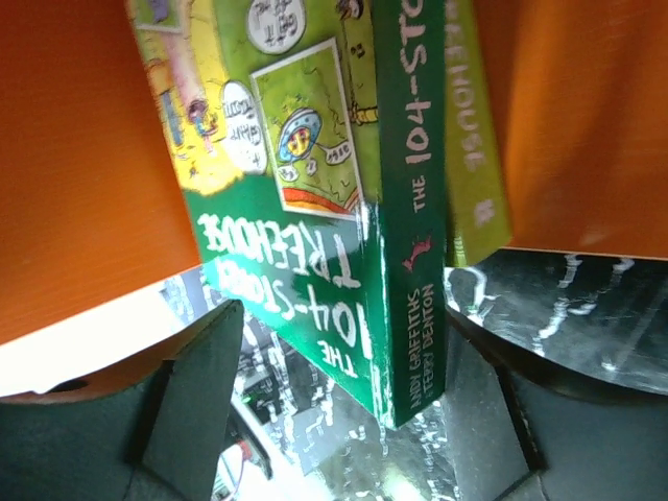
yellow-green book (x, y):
[475, 126]
